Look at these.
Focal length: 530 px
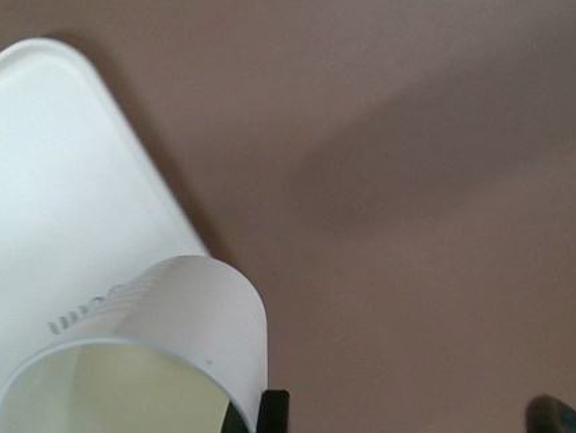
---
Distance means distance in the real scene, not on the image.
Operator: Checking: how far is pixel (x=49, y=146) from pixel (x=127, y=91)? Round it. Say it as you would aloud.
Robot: Six centimetres
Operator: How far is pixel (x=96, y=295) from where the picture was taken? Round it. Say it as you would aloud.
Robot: Thirty-three centimetres
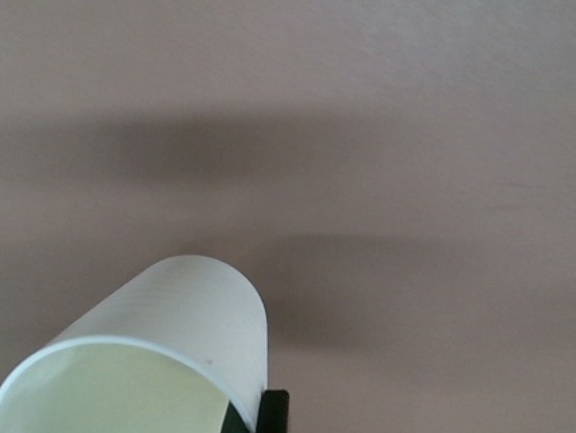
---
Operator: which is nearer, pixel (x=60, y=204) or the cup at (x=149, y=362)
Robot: The cup at (x=149, y=362)
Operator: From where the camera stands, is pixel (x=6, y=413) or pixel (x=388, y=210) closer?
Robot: Pixel (x=6, y=413)
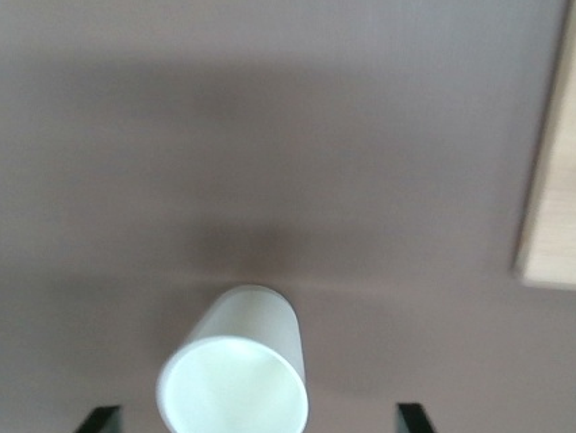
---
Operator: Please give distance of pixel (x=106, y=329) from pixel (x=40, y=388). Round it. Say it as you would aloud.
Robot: Seven centimetres
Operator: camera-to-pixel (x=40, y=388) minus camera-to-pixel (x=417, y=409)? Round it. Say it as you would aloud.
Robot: Twenty-three centimetres
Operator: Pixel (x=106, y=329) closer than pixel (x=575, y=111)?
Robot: No
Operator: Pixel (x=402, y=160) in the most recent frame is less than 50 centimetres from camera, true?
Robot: Yes
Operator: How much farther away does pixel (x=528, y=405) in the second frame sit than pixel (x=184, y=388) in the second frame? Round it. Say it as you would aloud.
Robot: Five centimetres
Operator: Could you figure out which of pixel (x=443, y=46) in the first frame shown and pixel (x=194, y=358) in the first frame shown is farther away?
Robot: Pixel (x=443, y=46) in the first frame shown
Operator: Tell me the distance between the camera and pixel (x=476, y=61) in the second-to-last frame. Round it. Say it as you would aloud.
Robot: Twenty-two centimetres
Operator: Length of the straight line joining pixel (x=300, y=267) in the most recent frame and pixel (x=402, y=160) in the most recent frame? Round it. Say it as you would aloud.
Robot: Nine centimetres
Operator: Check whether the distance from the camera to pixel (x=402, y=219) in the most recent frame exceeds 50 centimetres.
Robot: No
